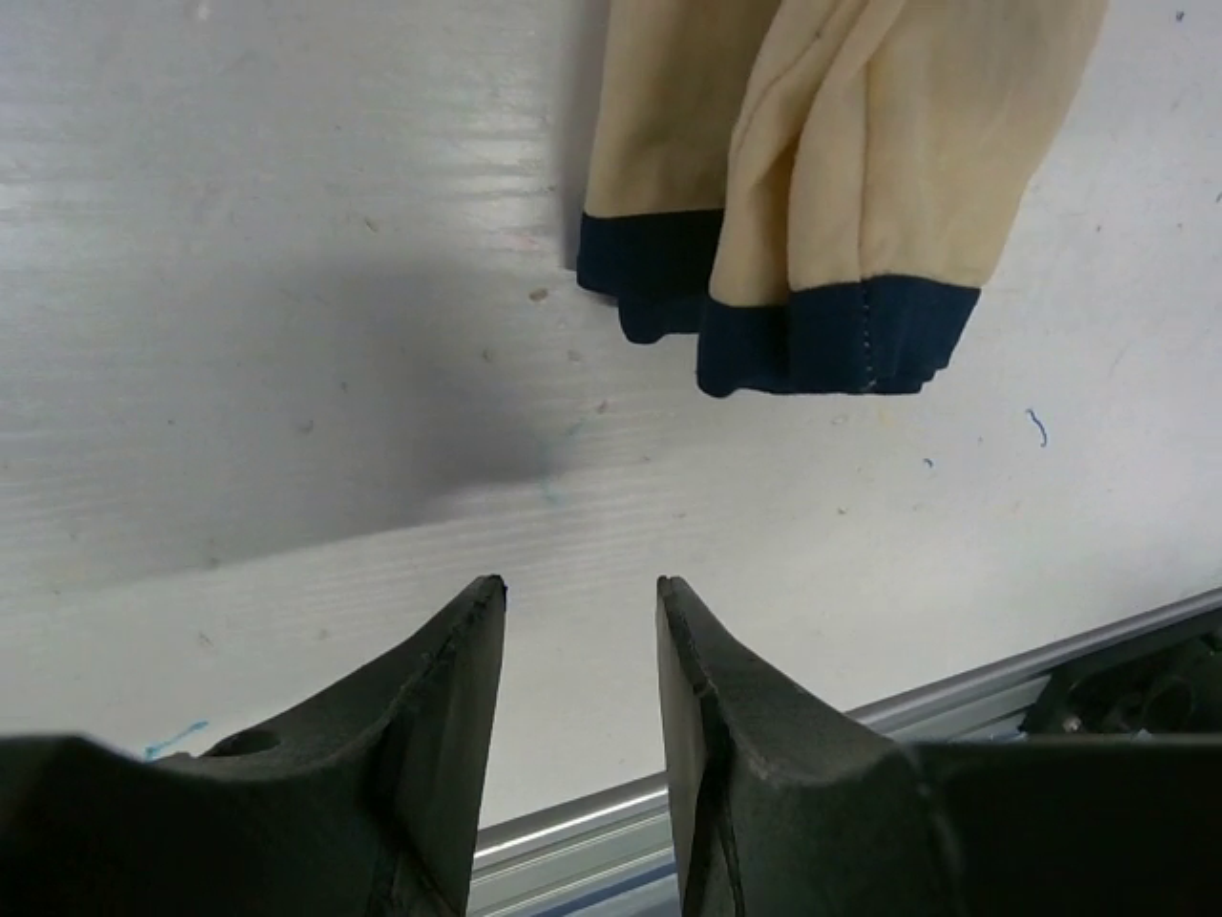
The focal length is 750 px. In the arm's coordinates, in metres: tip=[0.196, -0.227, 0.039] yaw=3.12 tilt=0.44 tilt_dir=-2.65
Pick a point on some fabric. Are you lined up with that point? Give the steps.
Fabric: pixel (860, 191)
Going straight down, the gripper lands at: (534, 495)
Gap right in the picture: about 0.039 m
Gap up in the picture: about 0.077 m
Picture right, in the arm's axes = (cos(yaw), sin(yaw)) = (cos(3.12), sin(3.12)) = (-1.000, 0.022)
Picture up, in the arm's axes = (-sin(yaw), cos(yaw)) = (-0.022, -1.000)
Move = gap right * picture right + gap up * picture up = 0.039 * (-1.000, 0.022) + 0.077 * (-0.022, -1.000) = (-0.041, -0.076) m
Goal = tip + move = (0.196, -0.227) + (-0.041, -0.076) = (0.155, -0.303) m
Length of the move = sqrt((-0.041)^2 + (-0.076)^2) = 0.086 m
Lined up (within 0.02 m)? 0.086 >= 0.02, so no
